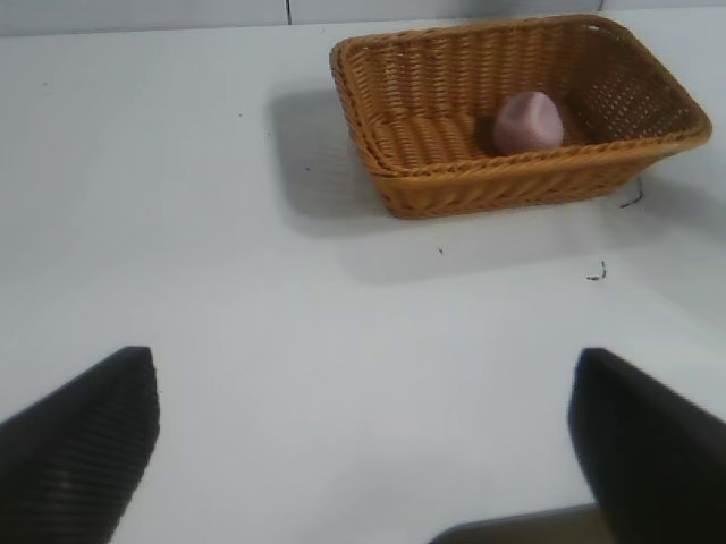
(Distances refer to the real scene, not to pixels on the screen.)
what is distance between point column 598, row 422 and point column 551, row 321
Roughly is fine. 0.31 m
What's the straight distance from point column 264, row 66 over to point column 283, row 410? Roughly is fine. 0.36 m
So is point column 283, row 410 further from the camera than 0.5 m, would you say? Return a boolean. False
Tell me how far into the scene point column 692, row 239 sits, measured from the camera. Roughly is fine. 0.46 m
